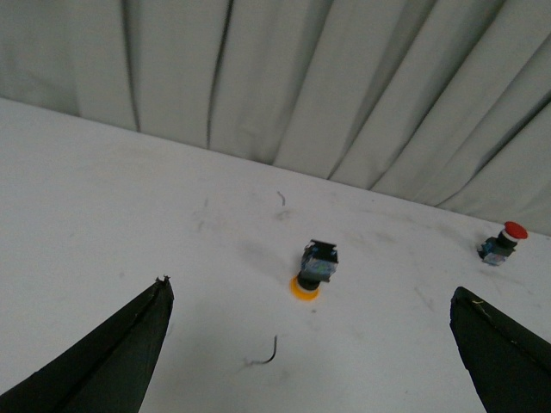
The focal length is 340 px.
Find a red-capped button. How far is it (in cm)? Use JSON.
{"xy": [515, 230], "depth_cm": 54.9}
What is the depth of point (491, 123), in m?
0.521
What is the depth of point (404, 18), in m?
0.435
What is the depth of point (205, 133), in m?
0.568
